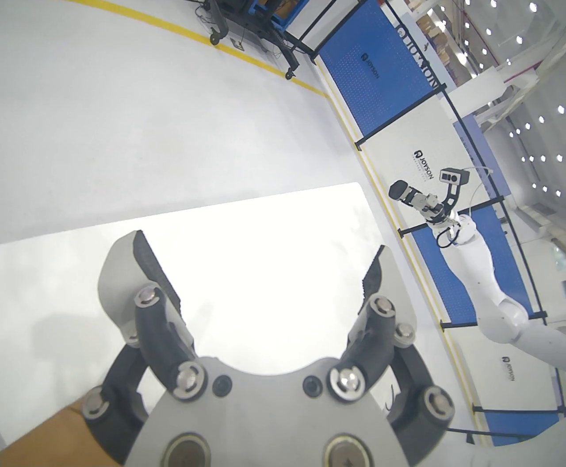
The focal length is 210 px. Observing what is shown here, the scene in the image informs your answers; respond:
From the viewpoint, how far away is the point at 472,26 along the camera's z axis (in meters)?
2.845

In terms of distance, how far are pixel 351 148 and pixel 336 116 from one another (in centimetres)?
52.5

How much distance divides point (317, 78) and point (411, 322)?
3.792 meters

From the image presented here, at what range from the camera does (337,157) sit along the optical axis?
8.007 ft

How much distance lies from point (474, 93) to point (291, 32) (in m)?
3.001

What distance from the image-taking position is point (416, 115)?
2.589 m

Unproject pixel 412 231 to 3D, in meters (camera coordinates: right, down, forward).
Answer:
(1.992, -0.079, 2.921)

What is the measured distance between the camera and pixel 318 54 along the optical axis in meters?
3.187

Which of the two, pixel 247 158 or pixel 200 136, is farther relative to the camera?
pixel 247 158

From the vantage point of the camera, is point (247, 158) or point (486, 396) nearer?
point (247, 158)

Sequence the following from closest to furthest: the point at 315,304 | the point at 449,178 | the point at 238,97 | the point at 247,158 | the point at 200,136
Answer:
the point at 315,304, the point at 449,178, the point at 200,136, the point at 247,158, the point at 238,97

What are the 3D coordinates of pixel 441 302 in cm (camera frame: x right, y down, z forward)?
(242.2, 92.8, 289.0)

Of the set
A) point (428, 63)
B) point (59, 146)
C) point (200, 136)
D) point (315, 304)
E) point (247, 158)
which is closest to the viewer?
point (315, 304)

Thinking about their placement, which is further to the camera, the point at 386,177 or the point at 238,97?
the point at 386,177

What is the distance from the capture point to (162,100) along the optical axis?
1110 mm

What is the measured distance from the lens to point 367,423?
0.051 meters

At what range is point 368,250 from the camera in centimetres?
72.0

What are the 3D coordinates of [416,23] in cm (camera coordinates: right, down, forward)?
(192.1, -280.2, 249.7)

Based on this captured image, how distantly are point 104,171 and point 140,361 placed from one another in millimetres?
1004

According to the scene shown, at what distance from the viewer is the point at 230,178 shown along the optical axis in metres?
1.246

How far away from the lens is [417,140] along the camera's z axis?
8.658ft

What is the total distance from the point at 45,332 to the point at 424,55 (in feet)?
12.802

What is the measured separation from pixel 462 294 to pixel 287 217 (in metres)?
3.472
